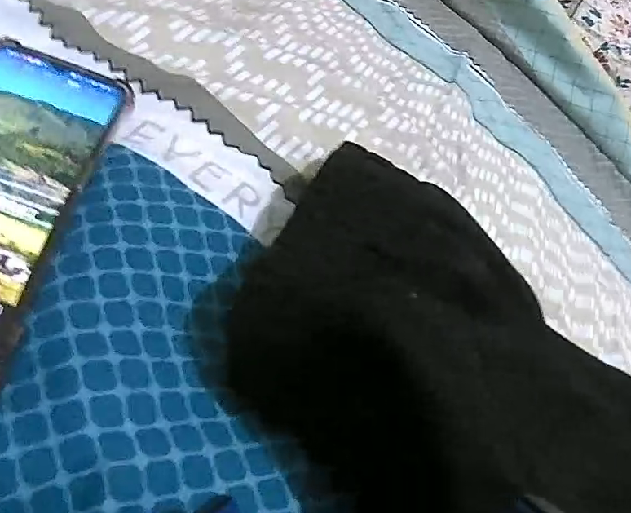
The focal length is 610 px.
closest to cam between pixel [428, 62] and the teal patterned bedspread seen at [41, 417]? Use a full sentence. -> Looking at pixel [428, 62] and the teal patterned bedspread seen at [41, 417], what sits nearer the lens is the teal patterned bedspread seen at [41, 417].
Please tell me the depth of pixel [171, 272] as seen from the camera. (in centimeters) Round it. Tell me briefly. -> The camera's distance to pixel [171, 272] comes out to 21 cm.
Report the depth value at pixel [46, 194]. (in centimeters) Round it. Tell me briefly. -> The range from the camera to pixel [46, 194] is 20 cm.
Camera distance of pixel [533, 163] (centimeters)? Round it. Tell me briefly. -> Pixel [533, 163] appears at a camera distance of 51 cm.
Guess how far pixel [356, 230] is from the lens. (in centimeters) Round it. Tell me briefly. -> The distance from the camera to pixel [356, 230] is 22 cm.
